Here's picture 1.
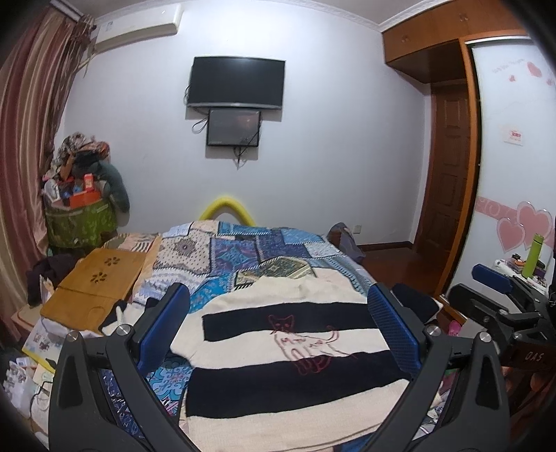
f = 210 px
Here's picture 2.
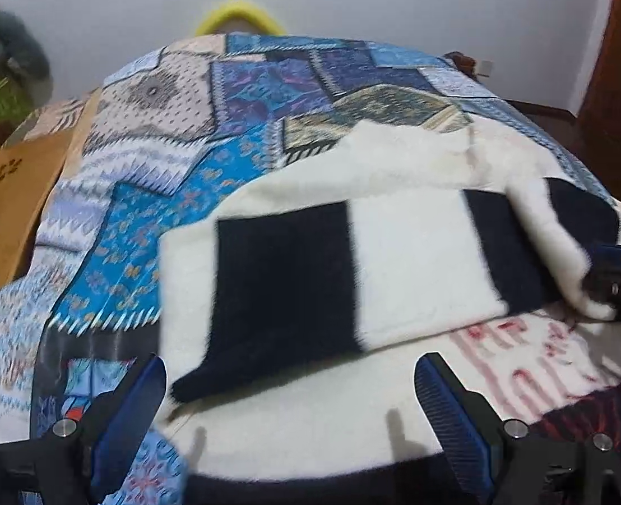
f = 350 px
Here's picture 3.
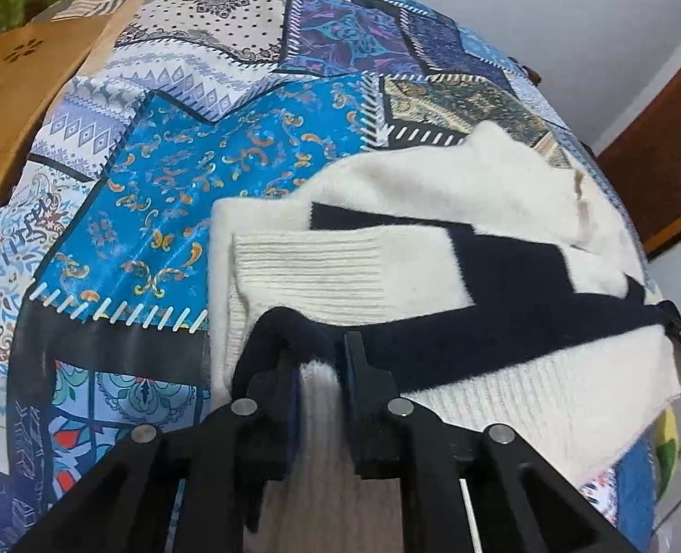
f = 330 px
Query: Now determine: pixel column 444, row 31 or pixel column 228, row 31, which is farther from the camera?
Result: pixel column 444, row 31
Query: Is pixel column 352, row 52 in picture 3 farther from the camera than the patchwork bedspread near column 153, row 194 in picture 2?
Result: nope
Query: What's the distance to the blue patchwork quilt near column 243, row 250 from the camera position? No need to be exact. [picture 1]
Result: 87 centimeters
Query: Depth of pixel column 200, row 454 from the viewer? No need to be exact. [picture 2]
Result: 14 centimeters
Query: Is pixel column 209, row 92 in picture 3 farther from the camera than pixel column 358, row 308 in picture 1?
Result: nope
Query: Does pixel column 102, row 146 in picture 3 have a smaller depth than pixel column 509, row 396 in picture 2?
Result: nope
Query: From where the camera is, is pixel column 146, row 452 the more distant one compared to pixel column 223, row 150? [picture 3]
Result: nope
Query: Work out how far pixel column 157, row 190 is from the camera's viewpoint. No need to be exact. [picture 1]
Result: 151 centimeters
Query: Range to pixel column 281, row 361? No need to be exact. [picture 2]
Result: 17 centimeters
